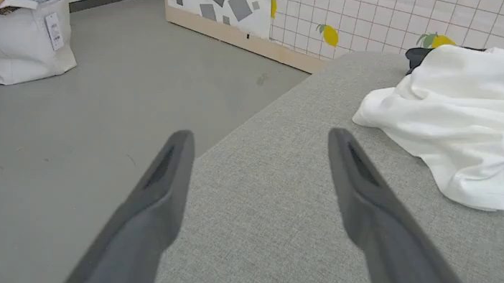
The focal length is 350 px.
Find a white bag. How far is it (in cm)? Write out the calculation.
Pixel: (11, 45)
Edges: (7, 13), (23, 82)
Apparent size = √((23 - 7)² + (82 - 13)²) = 71 px
Actual size ≈ 22.4 cm
Depth = focal length × actual size / apparent size = 350 × 22.4 / 71 = 110.4 cm
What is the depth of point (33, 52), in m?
1.084
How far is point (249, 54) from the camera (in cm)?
140.0
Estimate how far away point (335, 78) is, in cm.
47.1
